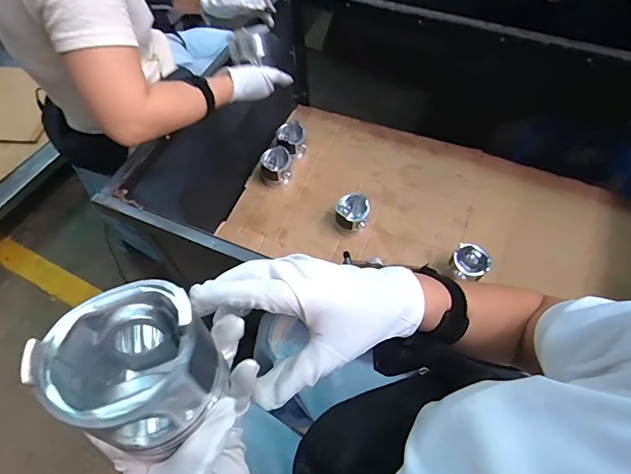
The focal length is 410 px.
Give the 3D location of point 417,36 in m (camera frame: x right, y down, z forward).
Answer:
(0.245, -0.477, 0.980)

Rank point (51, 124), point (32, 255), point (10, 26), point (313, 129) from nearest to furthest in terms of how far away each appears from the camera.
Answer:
point (10, 26), point (51, 124), point (313, 129), point (32, 255)

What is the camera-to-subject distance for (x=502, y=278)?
1127 mm

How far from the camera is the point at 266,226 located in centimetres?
106.2

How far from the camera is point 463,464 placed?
26.3 centimetres

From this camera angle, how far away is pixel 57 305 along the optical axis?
50.10 inches

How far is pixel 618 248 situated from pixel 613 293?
0.130m

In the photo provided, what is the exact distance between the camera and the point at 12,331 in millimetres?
1224

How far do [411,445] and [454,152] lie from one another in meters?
0.933

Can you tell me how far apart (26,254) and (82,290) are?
24.6 centimetres

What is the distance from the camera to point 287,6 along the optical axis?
3.350ft

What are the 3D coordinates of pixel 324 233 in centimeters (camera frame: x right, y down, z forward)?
(2.4, -0.9, 103.6)

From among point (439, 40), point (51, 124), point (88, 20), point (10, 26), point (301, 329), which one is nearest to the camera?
point (301, 329)

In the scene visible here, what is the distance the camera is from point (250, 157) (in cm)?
120.5

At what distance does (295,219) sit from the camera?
3.407 feet

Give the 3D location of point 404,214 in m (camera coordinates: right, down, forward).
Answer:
(0.231, -0.058, 1.066)

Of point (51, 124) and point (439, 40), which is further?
point (439, 40)

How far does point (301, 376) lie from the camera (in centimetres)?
29.2

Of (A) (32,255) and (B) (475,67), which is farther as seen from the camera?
(A) (32,255)

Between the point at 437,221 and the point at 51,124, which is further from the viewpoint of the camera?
the point at 437,221

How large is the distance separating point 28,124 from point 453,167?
134.9cm

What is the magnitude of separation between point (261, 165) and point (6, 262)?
3.062 ft

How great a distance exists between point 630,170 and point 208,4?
110.3cm
